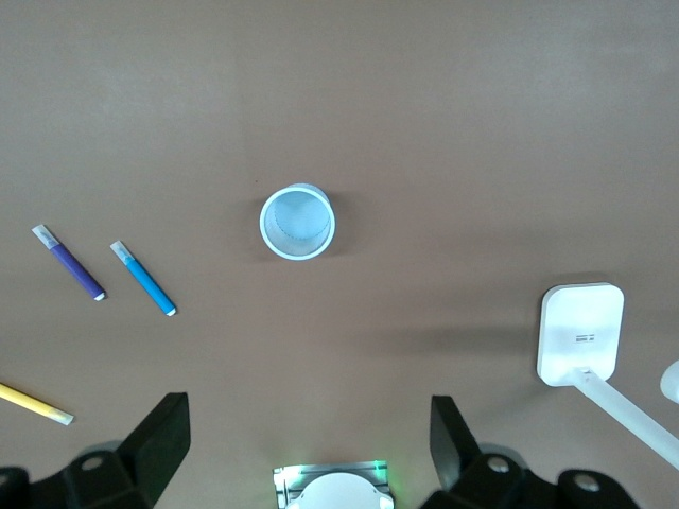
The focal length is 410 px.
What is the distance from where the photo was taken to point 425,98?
21.63 inches

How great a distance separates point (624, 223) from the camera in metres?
0.602

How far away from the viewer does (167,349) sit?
2.100ft

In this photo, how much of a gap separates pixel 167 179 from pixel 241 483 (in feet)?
1.730

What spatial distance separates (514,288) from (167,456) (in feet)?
1.934

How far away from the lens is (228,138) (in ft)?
1.829

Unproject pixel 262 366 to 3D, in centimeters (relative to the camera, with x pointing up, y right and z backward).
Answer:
(-17.5, -12.6, -65.1)

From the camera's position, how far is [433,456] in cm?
14.5

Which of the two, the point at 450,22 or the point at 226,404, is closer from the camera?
the point at 450,22

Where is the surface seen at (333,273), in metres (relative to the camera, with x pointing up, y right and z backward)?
(-0.025, -0.012, -0.612)

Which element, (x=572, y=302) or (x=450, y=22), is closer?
(x=450, y=22)

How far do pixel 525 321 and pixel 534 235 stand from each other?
0.138 meters

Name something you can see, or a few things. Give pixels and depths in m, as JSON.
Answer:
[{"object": "light blue cup", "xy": [297, 221], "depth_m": 0.579}]

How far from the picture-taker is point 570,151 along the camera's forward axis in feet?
1.876

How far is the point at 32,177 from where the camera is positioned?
0.565m

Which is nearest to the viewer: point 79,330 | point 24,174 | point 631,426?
point 631,426

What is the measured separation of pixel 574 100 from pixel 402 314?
1.260 feet

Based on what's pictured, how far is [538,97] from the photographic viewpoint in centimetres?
55.2
